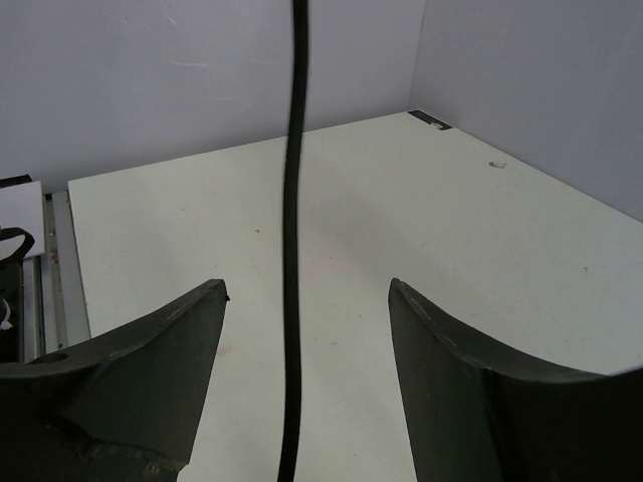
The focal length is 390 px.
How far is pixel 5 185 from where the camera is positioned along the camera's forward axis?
0.583 m

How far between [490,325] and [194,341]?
1.186ft

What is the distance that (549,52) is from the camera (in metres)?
0.606

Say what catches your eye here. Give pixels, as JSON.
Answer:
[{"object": "cable", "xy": [294, 201]}]

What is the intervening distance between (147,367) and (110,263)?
0.430 metres

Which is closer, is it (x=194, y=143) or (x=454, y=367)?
(x=454, y=367)

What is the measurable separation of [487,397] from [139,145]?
700 millimetres

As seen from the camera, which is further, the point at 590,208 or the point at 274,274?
the point at 590,208

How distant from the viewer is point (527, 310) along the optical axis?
0.421 meters

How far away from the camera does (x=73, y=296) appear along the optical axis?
0.421m

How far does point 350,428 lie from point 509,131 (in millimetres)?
613

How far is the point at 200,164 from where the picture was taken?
2.144 ft

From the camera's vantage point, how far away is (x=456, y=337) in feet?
0.298

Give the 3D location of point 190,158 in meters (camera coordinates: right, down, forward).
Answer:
(-0.224, -0.151, 0.668)

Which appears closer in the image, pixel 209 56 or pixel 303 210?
pixel 303 210

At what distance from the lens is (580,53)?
0.568 meters

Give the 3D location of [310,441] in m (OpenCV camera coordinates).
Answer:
(-0.009, 0.153, 0.307)

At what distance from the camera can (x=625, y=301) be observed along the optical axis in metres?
0.435
